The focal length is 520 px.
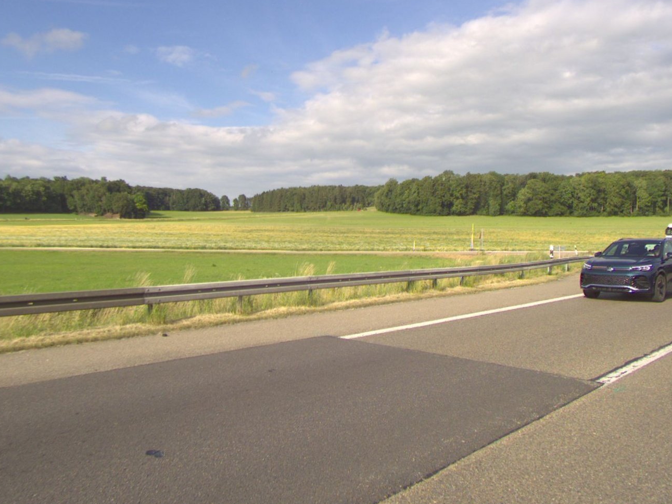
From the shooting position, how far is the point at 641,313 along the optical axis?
11.2 metres

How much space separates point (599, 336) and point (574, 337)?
43cm

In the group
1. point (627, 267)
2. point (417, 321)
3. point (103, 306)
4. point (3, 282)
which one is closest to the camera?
point (103, 306)

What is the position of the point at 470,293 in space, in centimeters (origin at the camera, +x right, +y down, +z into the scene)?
(395, 117, 1561)

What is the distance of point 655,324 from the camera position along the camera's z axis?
9.82 metres

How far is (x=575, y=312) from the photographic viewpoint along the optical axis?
37.9 feet

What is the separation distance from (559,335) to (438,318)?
2542mm

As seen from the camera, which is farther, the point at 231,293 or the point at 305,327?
the point at 231,293

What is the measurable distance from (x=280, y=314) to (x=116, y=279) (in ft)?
88.5

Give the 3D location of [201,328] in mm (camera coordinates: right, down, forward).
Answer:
(-2441, 1319, 9202)

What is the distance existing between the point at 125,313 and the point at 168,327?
0.85 metres

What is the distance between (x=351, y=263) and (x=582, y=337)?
43.0 meters

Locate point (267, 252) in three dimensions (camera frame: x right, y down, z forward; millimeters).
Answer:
(-8658, 111, 64338)

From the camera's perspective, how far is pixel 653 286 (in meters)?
13.5

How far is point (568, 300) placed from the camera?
13826 mm

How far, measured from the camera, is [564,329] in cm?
906

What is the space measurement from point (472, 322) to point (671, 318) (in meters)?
4.03

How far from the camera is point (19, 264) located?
157ft

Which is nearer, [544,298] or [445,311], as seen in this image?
[445,311]

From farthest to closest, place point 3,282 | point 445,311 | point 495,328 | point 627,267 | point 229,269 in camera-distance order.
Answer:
point 229,269 → point 3,282 → point 627,267 → point 445,311 → point 495,328

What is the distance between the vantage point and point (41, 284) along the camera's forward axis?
30750mm

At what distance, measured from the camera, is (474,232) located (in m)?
69.5

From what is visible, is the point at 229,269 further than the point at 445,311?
Yes
